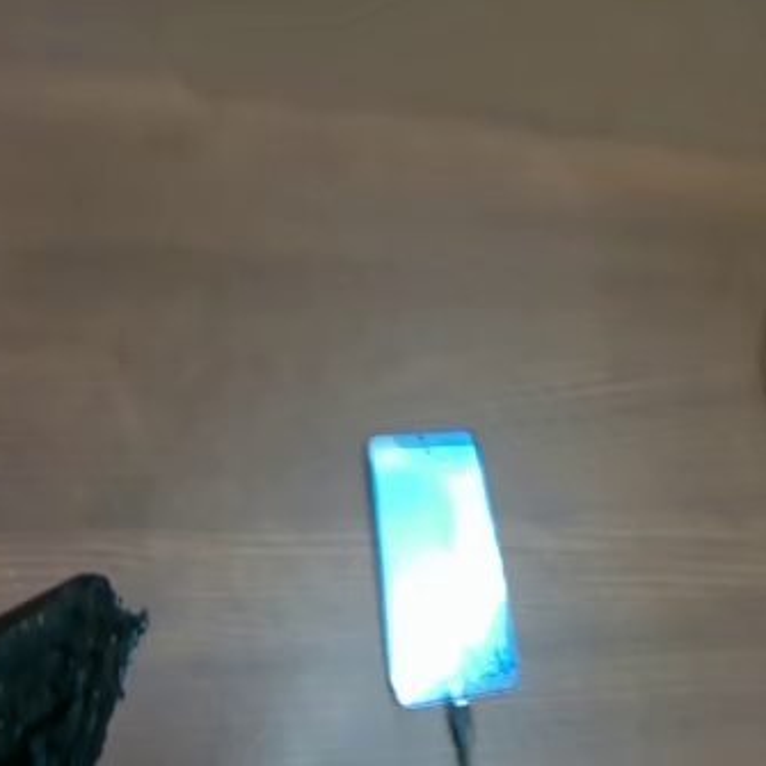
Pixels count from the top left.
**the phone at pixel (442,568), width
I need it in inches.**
3 in.

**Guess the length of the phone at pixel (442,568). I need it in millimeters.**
167 mm.

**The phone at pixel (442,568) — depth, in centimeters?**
46 cm.

